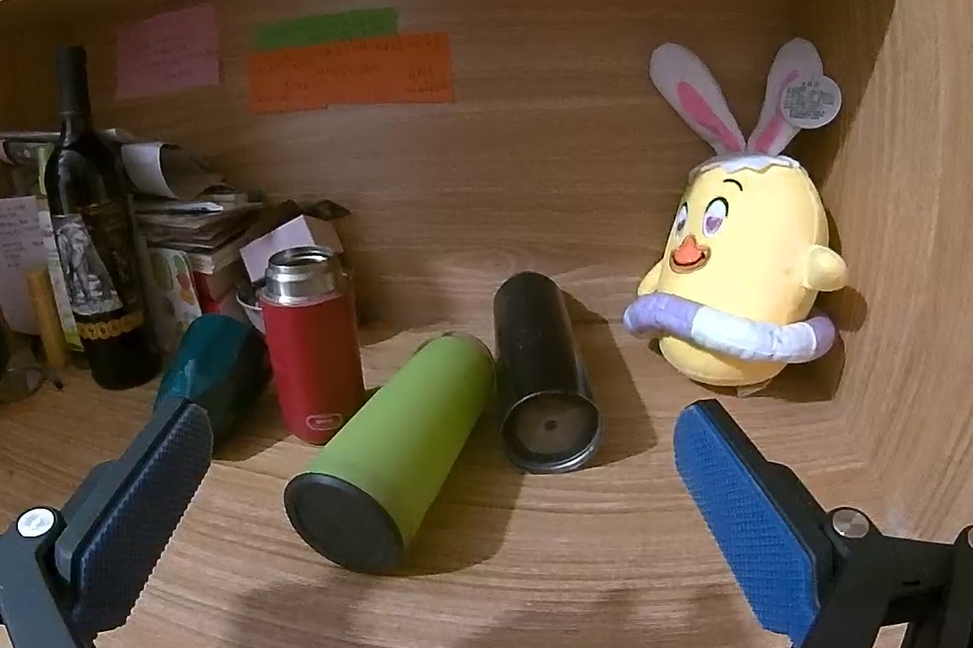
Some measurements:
Q: Which of the lime green tumbler and the yellow chick plush is the camera farther from?
A: yellow chick plush
Q: Grasp planning: width of the lime green tumbler? Use millimeters. No need to be exact.
A: 62
Q: Depth to the black bottle, please. Use millimeters. No need to be exact.
A: 380
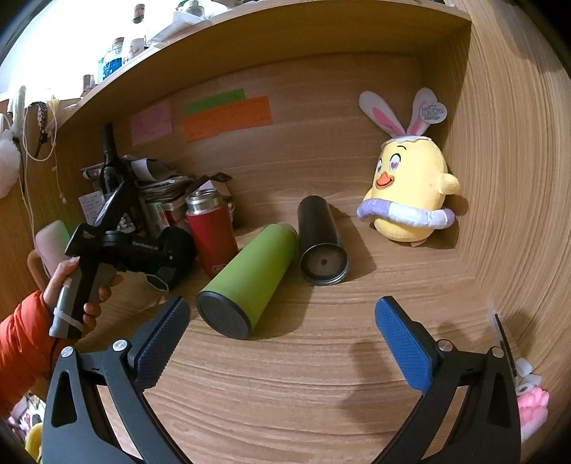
Q: Which of the lime green tumbler and the yellow chick plush is the camera farther from?
A: yellow chick plush
